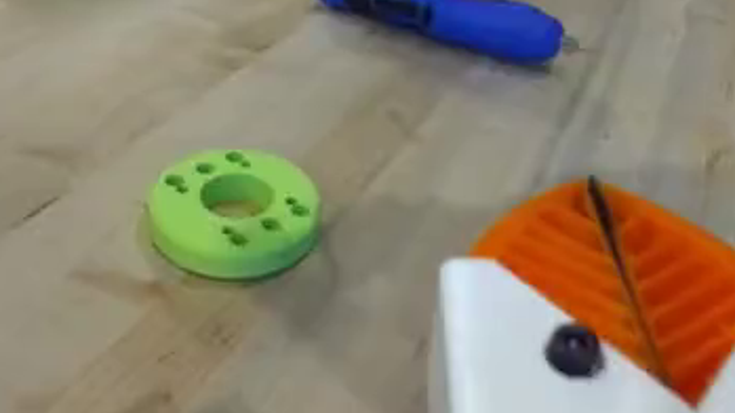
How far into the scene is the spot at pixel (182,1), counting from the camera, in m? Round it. 0.61
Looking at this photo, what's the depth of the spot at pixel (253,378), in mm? 342
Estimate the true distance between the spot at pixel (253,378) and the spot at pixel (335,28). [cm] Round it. 35
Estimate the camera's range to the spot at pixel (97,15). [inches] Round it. 23
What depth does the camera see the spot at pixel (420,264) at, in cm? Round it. 41
